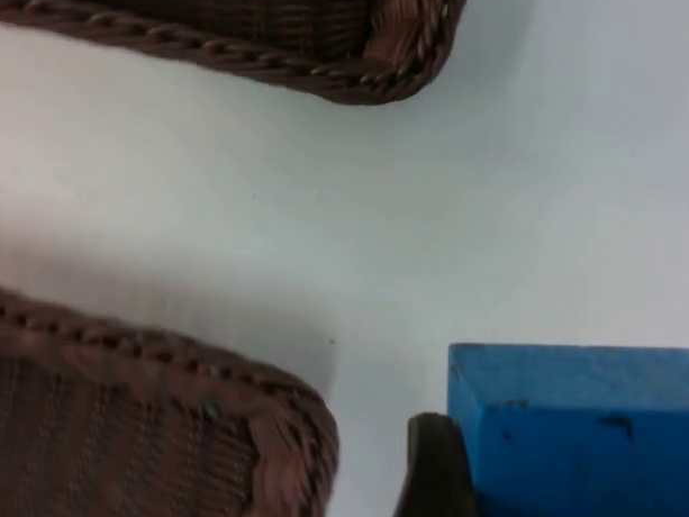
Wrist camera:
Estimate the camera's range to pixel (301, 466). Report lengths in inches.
Approx. 11.3 in

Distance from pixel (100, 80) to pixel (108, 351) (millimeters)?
Approx. 149 mm

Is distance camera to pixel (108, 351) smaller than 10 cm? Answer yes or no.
No

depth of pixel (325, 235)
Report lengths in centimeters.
Approx. 35.5 cm

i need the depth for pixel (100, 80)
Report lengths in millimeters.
Approx. 352 mm

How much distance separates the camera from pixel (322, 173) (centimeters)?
Approx. 35.7 cm

